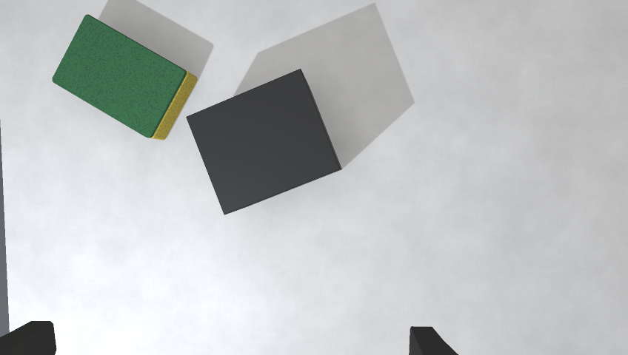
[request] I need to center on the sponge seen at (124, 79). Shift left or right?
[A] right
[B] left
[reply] [B] left
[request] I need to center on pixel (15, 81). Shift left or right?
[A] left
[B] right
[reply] [A] left
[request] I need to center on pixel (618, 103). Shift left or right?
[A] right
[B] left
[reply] [A] right
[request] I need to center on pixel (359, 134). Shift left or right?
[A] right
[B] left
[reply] [A] right
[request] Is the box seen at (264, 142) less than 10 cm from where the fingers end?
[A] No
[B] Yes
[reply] [A] No
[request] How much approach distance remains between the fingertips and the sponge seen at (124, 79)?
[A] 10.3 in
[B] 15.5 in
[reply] [A] 10.3 in
